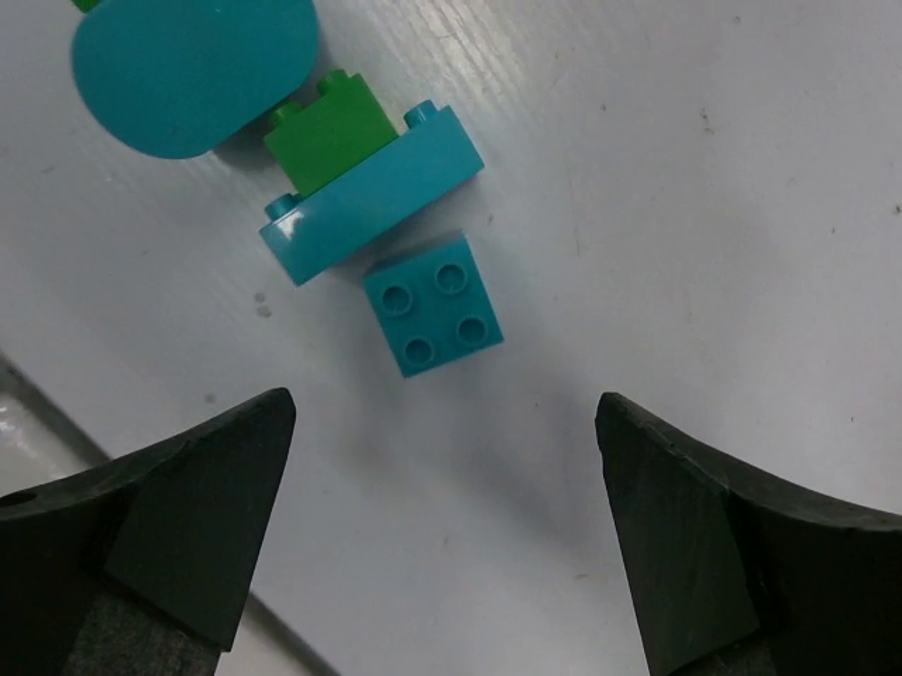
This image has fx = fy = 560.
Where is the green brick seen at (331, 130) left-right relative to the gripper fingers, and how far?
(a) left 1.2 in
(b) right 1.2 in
a
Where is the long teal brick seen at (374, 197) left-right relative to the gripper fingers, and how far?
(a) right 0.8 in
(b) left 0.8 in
b
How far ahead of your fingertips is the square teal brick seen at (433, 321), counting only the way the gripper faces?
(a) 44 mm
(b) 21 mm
b
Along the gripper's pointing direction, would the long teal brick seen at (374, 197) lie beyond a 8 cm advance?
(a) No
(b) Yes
a
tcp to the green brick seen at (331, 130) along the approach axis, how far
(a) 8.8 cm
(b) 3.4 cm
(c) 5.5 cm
c
